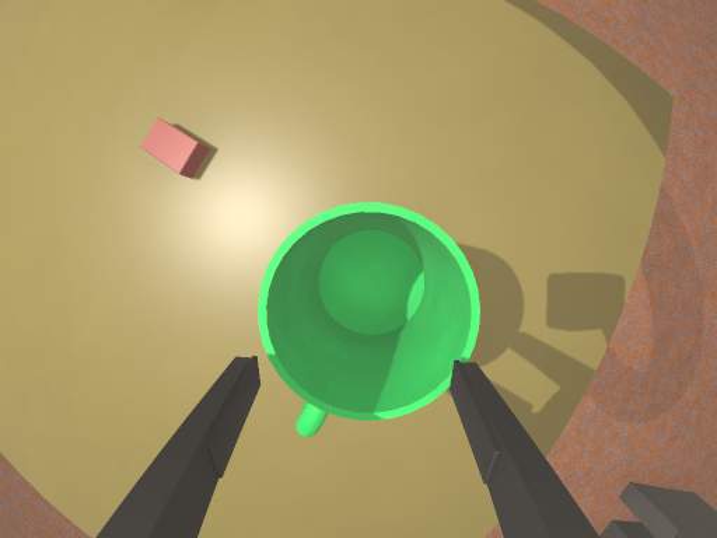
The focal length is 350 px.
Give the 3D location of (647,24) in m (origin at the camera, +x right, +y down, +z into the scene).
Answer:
(1.057, -0.893, 0.740)

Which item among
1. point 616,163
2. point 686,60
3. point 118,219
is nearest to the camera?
point 616,163

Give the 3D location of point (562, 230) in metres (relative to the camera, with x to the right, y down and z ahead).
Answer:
(0.141, -0.027, 0.214)

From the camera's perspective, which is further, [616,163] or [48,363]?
[48,363]

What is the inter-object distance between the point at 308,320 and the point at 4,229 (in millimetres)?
369

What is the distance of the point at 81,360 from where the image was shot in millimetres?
239

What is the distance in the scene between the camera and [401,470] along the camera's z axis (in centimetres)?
23.0

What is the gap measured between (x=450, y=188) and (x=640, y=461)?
1366 millimetres

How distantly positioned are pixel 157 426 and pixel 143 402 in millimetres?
23

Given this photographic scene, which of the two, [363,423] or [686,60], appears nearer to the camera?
[363,423]

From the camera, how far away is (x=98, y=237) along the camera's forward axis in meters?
0.231

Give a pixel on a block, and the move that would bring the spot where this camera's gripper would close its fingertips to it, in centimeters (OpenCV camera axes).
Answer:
[174, 149], offset (-12.3, -11.3, 10.0)

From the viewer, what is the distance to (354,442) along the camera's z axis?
23.0cm

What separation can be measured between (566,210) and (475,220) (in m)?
0.070

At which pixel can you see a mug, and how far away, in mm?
[367, 313], 220 mm

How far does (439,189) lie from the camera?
8.54 inches

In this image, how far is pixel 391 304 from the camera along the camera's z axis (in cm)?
21.9

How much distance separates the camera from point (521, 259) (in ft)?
0.711

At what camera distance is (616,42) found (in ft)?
2.490
